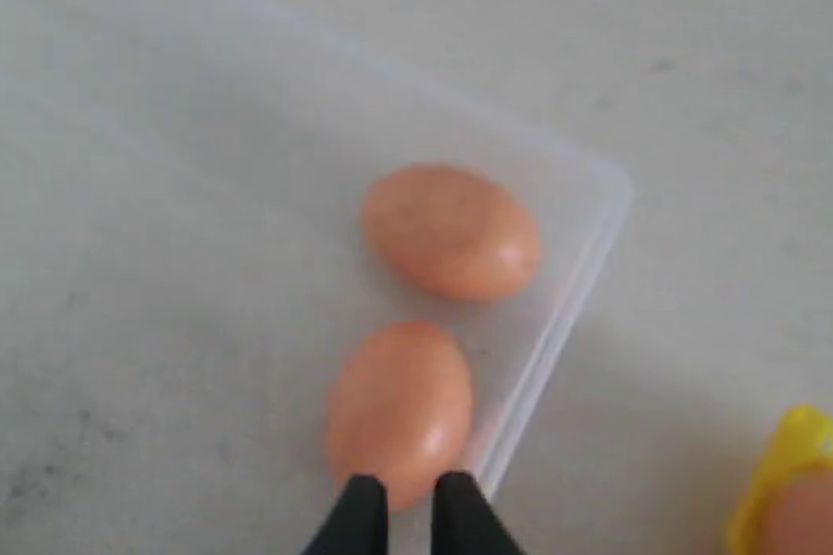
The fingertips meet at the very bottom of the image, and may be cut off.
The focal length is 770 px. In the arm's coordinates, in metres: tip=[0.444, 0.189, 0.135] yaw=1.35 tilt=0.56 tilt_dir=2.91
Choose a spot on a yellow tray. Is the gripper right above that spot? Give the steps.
Yellow tray: at (807, 441)
Spot straight below the gripper: (399, 510)
Offset right in the image ≈ 0.119 m
Offset up in the image ≈ 0.022 m
Image right, in the arm's axes = (cos(yaw), sin(yaw)) = (cos(1.35), sin(1.35)) = (0.219, 0.976)
Image up, in the arm's axes = (-sin(yaw), cos(yaw)) = (-0.976, 0.219)
Move = offset right × image right + offset up × image up = 0.119 × (0.219, 0.976) + 0.022 × (-0.976, 0.219) = (0.005, 0.121) m
Goal = tip + move = (0.444, 0.189) + (0.005, 0.121) = (0.449, 0.310) m
Length of the move = √(0.005² + 0.121²) = 0.121 m
Lined up (within 0.02 m)? 0.121 ≥ 0.02, so no
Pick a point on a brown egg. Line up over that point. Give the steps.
Brown egg: at (450, 231)
Spot straight below the gripper: (399, 510)
Offset right in the image ≈ 0.013 m
Offset up in the image ≈ 0.078 m
Image right, in the arm's axes = (cos(yaw), sin(yaw)) = (cos(1.35), sin(1.35)) = (0.219, 0.976)
Image up, in the arm's axes = (-sin(yaw), cos(yaw)) = (-0.976, 0.219)
Move = offset right × image right + offset up × image up = 0.013 × (0.219, 0.976) + 0.078 × (-0.976, 0.219) = (-0.073, 0.030) m
Goal = tip + move = (0.444, 0.189) + (-0.073, 0.030) = (0.371, 0.219) m
Length of the move = √((-0.073)² + 0.030²) = 0.079 m
Lined up before the move (within 0.02 m)? 0.079 ≥ 0.02, so no
